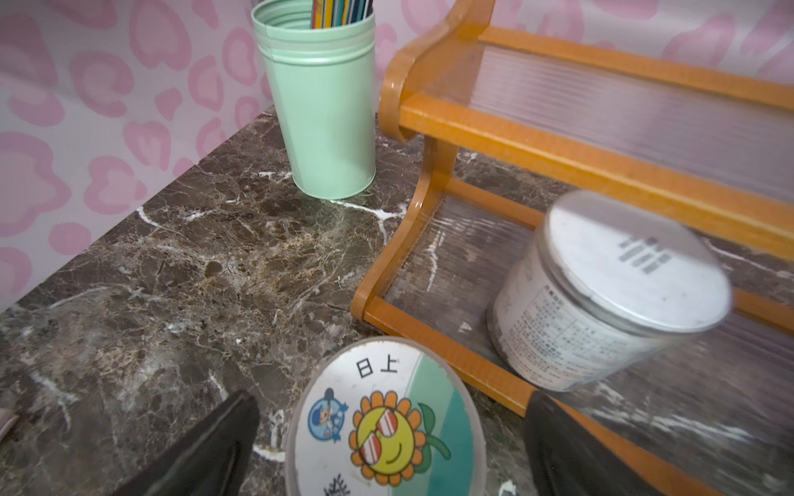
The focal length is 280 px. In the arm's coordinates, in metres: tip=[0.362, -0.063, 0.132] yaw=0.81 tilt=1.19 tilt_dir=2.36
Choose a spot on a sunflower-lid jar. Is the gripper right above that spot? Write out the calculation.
Sunflower-lid jar: pixel (382, 434)
Going straight down, the gripper lands at: (384, 424)
Gap right in the image ≈ -0.001 m
Gap up in the image ≈ -0.003 m
Image right, in the arm's axes = (cos(yaw), sin(yaw)) = (cos(0.81), sin(0.81)) = (0.689, 0.724)
Image up, in the arm's axes = (-sin(yaw), cos(yaw)) = (-0.724, 0.689)
Move = gap right × image right + gap up × image up = -0.001 × (0.689, 0.724) + (-0.003) × (-0.724, 0.689) = (0.001, -0.003) m
Target = tip + move = (0.362, -0.063) + (0.001, -0.003) = (0.363, -0.066) m
Distance to move = √(0.001² + (-0.003)²) = 0.003 m
Lined up (within 0.02 m)? 0.003 < 0.02, so yes
